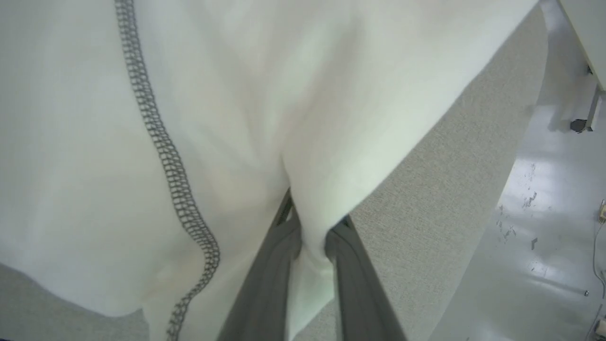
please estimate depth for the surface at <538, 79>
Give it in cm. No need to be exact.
24 cm

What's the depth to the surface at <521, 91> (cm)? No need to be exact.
23 cm

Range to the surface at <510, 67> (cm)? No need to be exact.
22 cm

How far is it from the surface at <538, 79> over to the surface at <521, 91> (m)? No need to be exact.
0.04 m

